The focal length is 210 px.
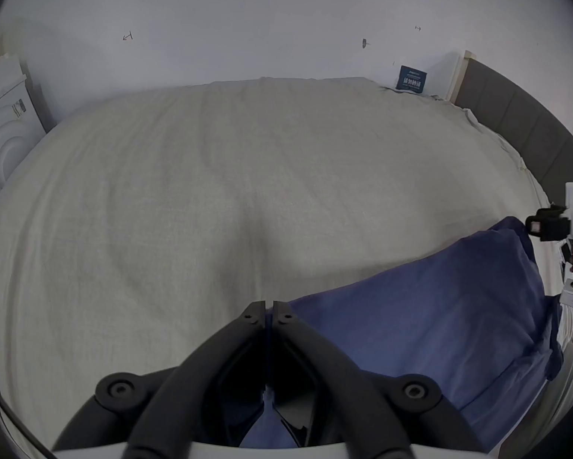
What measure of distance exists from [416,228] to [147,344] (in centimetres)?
37.9

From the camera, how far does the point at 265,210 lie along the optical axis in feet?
0.910

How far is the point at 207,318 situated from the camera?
0.196 m

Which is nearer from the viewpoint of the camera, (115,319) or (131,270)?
(115,319)

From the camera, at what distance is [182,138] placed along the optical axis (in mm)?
367

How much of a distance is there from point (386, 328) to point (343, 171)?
249mm

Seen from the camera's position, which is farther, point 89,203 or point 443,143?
point 443,143

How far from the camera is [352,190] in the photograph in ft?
1.031

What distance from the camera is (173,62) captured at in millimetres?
582

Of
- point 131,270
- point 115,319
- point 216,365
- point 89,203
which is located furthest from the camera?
point 89,203

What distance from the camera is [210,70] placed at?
25.53 inches

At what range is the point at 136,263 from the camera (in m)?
0.216

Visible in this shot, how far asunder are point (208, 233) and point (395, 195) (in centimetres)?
29.2

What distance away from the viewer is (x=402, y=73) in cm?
73.7

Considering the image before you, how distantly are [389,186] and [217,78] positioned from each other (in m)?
0.789

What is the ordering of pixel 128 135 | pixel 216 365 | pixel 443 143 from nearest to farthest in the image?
pixel 216 365 → pixel 128 135 → pixel 443 143

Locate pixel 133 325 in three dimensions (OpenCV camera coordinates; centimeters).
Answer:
(-16.4, 11.0, 17.6)

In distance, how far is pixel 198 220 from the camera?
10.20 inches

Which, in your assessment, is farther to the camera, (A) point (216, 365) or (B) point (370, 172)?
(B) point (370, 172)

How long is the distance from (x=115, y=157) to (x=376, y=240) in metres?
0.506

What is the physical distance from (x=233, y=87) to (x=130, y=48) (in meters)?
0.530

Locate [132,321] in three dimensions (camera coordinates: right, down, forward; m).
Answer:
(-0.166, 0.107, 0.178)

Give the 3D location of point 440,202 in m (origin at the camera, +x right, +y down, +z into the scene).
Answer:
(0.283, -0.043, 0.321)
